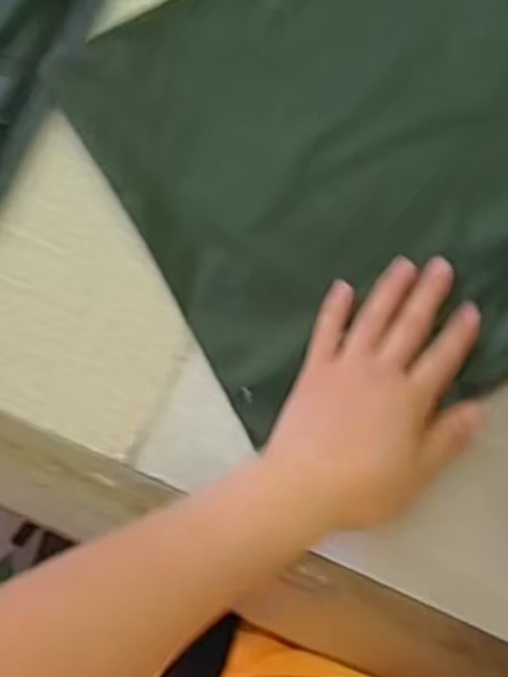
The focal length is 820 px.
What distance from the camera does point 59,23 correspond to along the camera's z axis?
47.9 centimetres

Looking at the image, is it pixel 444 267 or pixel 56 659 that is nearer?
pixel 56 659

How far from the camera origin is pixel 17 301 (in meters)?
0.480

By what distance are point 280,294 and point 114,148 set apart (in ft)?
0.417

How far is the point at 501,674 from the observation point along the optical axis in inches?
18.52

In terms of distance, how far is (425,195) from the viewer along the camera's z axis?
47.7cm

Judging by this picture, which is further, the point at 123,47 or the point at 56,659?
the point at 123,47

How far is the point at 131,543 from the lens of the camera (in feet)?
1.232

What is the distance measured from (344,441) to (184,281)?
13.5cm

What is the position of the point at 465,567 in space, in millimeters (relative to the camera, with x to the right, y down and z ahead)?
(123, 132, 476)

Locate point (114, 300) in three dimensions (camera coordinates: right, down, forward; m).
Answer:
(-0.079, -0.023, 0.477)

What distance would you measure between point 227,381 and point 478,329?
0.482 ft

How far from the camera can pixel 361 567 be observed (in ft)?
1.515

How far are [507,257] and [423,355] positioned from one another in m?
0.084

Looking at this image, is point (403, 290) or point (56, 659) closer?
point (56, 659)

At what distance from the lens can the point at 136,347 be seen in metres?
0.477

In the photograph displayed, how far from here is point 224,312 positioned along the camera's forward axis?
0.473 m

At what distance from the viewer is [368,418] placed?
0.418 meters

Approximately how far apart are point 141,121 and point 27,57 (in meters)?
0.075

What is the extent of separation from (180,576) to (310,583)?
0.134 m

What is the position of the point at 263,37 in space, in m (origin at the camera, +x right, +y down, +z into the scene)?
(0.006, -0.180, 0.477)
